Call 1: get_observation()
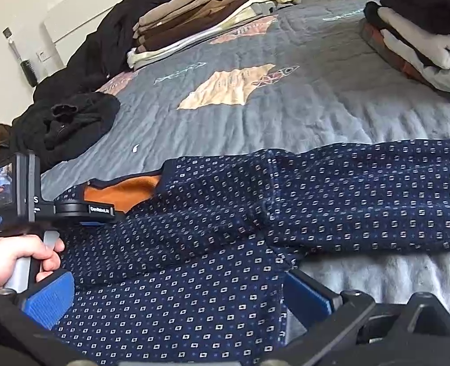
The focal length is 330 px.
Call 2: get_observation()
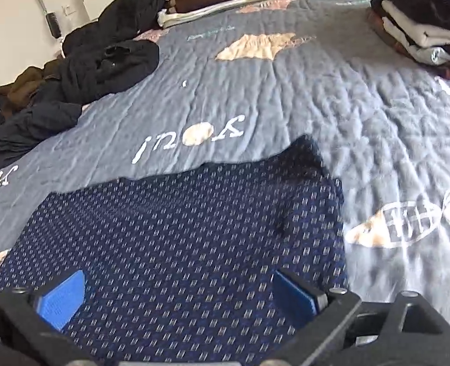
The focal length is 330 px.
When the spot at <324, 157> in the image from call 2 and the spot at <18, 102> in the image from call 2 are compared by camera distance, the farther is the spot at <18, 102> in the image from call 2.
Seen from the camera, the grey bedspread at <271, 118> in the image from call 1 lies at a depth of 49.7 cm.
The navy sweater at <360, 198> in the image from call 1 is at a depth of 27.7 cm.
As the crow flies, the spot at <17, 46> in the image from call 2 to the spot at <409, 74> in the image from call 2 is 248.6 cm.
